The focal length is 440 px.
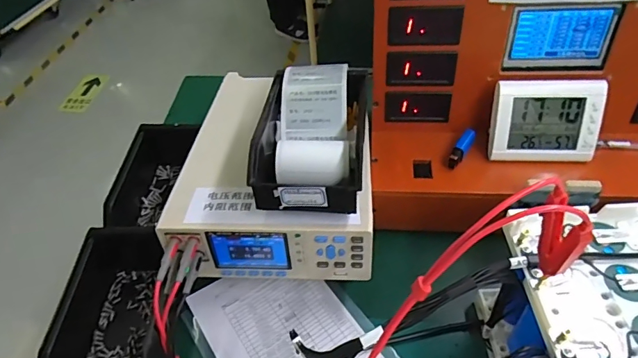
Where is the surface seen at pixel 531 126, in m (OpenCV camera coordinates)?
(0.237, -0.059, 0.492)

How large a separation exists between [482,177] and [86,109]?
2.146 metres

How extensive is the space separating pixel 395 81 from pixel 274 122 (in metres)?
0.159

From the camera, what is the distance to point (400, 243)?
56.2 centimetres

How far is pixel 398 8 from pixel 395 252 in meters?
0.291

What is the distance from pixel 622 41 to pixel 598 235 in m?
0.234

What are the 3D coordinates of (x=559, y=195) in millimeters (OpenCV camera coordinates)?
(153, 10, 280)

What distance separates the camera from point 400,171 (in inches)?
20.64

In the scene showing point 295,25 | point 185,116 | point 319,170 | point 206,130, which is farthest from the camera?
point 295,25

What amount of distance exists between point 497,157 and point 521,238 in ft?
0.543

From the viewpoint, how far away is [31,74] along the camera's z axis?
2.390 metres

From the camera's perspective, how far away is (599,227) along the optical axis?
377 millimetres

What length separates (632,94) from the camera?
0.501 meters

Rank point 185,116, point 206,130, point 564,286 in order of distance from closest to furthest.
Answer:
1. point 564,286
2. point 206,130
3. point 185,116

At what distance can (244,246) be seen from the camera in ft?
1.457

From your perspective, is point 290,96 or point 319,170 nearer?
point 319,170

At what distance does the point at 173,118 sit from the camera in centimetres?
75.4

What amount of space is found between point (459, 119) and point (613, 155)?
0.574 feet

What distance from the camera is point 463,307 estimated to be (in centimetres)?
49.2

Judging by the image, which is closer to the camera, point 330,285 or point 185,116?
point 330,285

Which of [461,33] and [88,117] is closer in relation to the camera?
[461,33]

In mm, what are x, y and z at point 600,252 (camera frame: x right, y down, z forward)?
(231, 60, 361)

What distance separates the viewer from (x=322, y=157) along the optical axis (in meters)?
0.428
